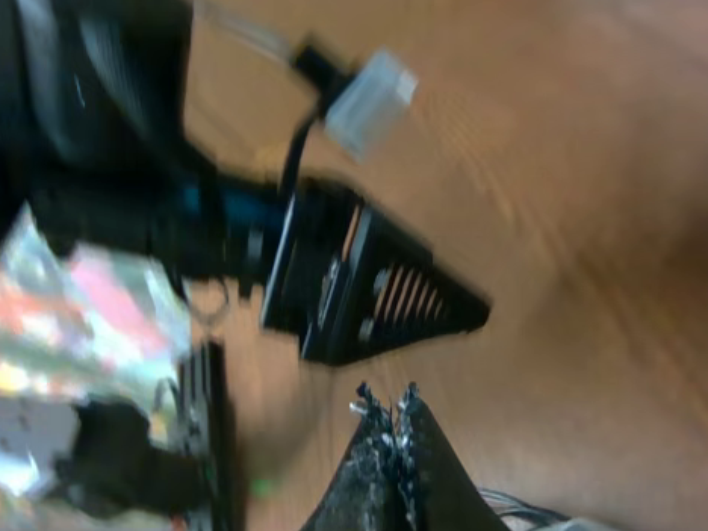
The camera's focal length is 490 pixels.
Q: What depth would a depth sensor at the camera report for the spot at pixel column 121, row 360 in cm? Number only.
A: 111.3
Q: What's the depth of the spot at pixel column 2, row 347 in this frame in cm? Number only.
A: 100.4
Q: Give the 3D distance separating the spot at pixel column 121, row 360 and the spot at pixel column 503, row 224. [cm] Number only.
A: 95.7
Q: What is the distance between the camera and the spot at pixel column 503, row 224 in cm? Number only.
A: 46.2
